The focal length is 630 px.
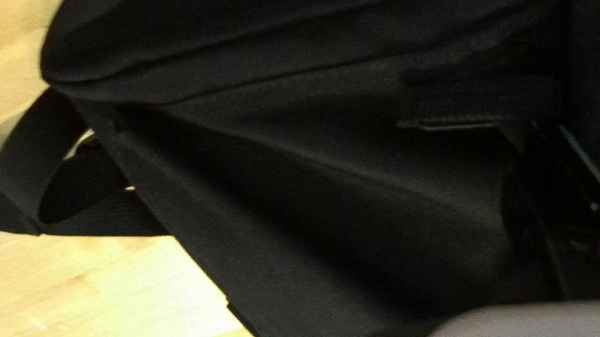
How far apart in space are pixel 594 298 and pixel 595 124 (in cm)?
9.3

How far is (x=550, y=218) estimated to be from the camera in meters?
0.125

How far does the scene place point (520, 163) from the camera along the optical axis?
14.7cm

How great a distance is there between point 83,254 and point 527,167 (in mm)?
324

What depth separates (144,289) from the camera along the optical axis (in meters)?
0.419

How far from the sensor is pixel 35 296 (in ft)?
1.420

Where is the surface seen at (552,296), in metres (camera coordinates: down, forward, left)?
(0.022, 0.108, -0.043)

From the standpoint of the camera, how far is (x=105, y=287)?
0.421 meters

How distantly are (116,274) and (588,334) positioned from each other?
37.1cm

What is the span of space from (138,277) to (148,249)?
1.05 inches

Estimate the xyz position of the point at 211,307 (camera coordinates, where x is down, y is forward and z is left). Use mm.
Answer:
(90, 423, 57)

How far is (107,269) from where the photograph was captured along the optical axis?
1.346 feet

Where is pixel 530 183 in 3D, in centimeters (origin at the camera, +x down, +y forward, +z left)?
(0.3, 13.9, -5.1)

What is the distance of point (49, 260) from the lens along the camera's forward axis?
1.347ft

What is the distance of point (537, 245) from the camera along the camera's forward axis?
122 millimetres

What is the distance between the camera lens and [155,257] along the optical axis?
1.315 feet
